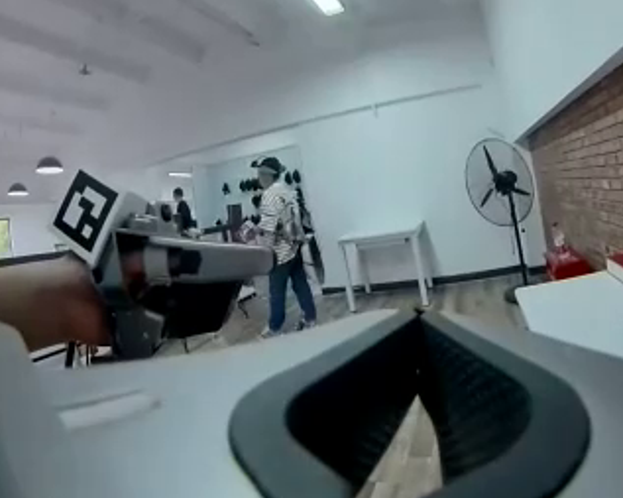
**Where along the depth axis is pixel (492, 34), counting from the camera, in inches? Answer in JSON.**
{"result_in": 78}

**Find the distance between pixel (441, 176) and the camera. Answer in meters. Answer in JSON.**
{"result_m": 2.85}

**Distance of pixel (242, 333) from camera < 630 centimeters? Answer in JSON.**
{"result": true}

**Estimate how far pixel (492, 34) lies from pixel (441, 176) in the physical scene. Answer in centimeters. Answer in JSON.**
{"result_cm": 161}

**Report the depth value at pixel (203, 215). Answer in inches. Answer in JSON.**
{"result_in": 189}

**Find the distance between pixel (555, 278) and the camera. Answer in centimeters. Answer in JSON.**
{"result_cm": 137}

